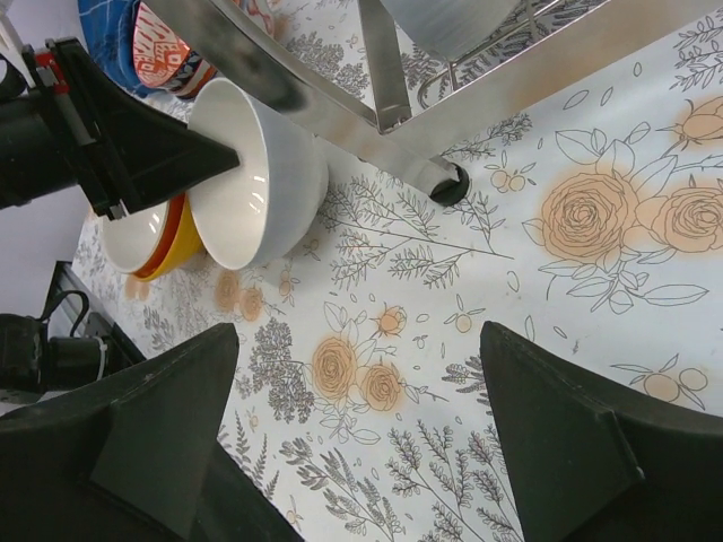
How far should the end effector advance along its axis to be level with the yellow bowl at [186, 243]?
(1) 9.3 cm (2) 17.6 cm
2

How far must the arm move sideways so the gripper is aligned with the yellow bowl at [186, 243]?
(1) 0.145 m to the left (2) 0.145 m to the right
1

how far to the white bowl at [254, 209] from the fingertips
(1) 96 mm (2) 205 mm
2

